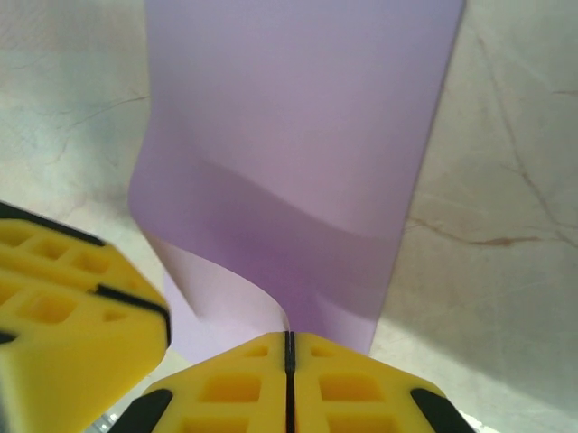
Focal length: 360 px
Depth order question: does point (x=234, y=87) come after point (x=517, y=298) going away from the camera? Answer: yes
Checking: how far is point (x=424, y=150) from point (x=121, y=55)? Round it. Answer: ~5 inches
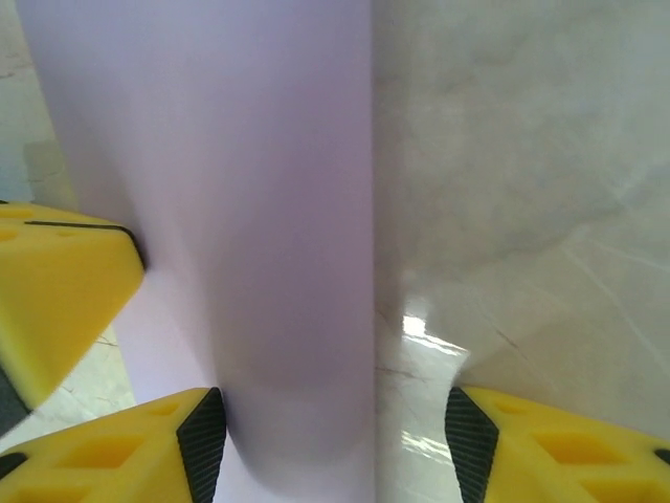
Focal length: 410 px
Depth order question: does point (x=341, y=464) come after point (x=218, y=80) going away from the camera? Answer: yes
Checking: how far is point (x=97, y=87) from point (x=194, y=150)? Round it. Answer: ~1 inch
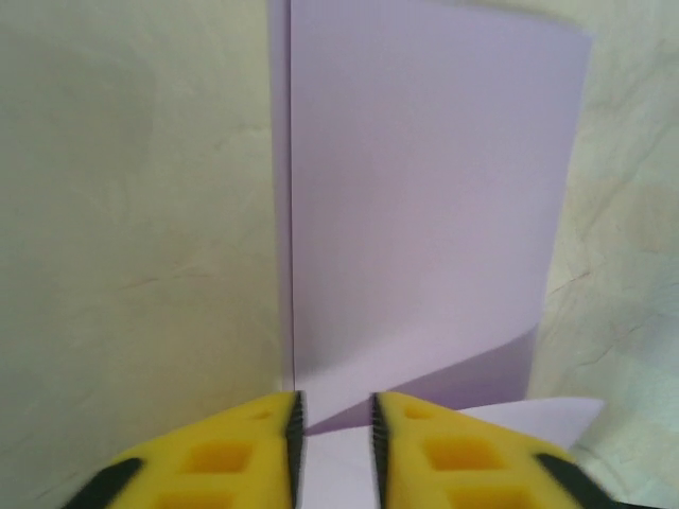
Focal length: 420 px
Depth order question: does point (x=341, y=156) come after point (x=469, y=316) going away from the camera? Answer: no
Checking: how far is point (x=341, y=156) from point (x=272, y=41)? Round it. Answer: ~1 inch
